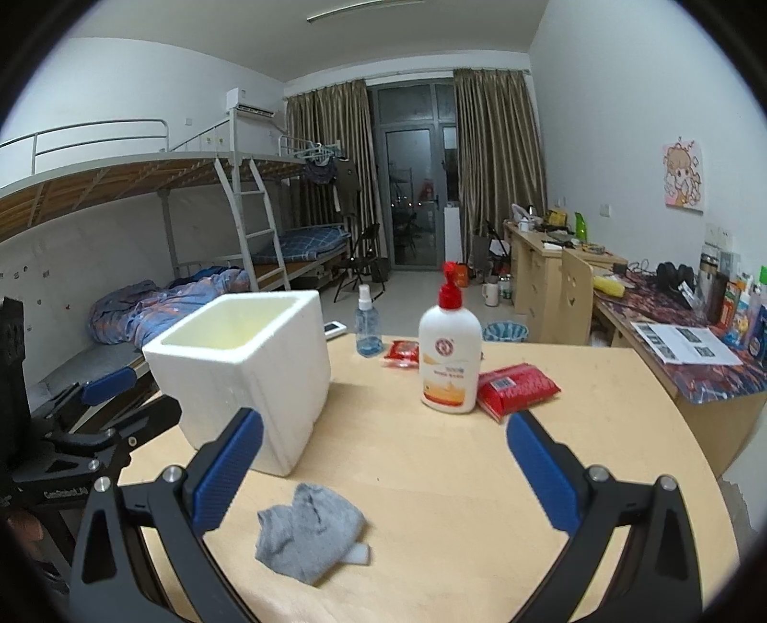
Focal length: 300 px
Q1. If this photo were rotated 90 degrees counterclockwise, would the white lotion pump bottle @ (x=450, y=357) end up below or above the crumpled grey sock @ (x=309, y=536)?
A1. above

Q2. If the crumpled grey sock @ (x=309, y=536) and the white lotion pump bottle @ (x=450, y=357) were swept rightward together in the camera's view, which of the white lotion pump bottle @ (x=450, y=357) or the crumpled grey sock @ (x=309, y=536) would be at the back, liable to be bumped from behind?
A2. the crumpled grey sock

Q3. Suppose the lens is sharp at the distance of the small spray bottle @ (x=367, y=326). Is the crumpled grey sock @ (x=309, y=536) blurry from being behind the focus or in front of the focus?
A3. in front of the focus

